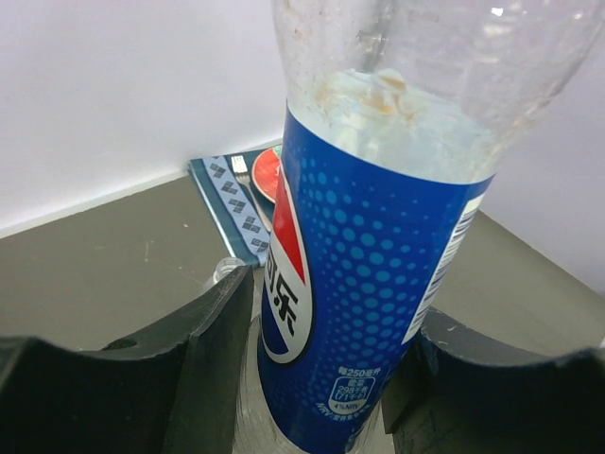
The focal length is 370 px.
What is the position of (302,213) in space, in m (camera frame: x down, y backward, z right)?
(-0.003, -0.071, -0.001)

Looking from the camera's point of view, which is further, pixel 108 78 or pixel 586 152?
pixel 586 152

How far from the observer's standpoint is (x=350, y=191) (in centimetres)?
6.2

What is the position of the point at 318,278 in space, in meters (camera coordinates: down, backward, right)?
(0.010, -0.074, 0.002)

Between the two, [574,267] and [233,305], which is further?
[574,267]

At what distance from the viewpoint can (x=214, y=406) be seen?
0.094 metres

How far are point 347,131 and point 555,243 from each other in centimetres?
84.6

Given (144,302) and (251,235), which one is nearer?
(144,302)

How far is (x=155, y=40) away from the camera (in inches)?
22.27

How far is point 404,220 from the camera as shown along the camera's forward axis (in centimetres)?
6.3

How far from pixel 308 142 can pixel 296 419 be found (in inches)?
2.96

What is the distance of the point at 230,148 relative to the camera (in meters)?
0.809

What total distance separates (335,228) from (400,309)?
0.076 feet

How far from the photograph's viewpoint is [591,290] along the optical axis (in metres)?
0.695

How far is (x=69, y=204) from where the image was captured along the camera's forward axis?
0.626 m

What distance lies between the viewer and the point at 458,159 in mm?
61

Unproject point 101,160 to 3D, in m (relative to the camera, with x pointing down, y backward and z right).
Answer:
(-0.115, -0.628, -0.352)

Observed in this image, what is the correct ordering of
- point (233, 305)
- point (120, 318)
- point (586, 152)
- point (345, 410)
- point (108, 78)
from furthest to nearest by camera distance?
point (586, 152) → point (108, 78) → point (120, 318) → point (233, 305) → point (345, 410)

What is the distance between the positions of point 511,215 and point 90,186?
32.84 inches

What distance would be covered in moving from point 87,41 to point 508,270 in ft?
2.584

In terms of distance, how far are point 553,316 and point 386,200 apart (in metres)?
0.726

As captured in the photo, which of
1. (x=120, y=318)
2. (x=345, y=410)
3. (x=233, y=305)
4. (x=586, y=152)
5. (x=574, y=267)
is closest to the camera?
(x=345, y=410)

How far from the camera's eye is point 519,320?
24.24 inches
